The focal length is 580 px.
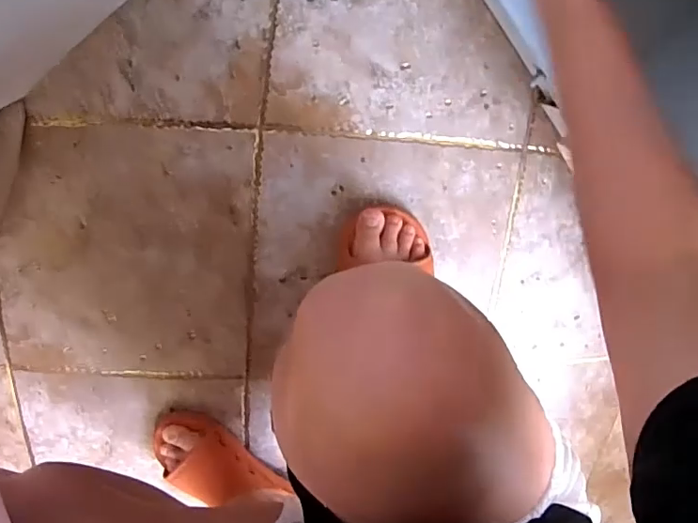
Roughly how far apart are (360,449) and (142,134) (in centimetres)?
41.5

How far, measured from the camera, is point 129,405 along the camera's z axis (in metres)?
0.67

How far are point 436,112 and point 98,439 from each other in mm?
581

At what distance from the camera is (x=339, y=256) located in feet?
2.07

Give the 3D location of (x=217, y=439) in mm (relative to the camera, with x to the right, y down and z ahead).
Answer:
(-159, 217, 670)

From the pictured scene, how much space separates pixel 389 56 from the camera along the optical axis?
564mm

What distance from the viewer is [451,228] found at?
25.80 inches

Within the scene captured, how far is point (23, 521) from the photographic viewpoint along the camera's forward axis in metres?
0.35

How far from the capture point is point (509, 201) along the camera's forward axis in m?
0.66

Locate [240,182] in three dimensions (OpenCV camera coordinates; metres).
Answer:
(-0.110, -0.080, 0.582)

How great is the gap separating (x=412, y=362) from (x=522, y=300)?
521mm

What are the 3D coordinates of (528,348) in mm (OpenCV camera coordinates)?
(246, 122, 767)

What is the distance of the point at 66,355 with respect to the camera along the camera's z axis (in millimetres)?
622

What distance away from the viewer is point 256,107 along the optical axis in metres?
0.56

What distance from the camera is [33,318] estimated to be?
0.59 meters
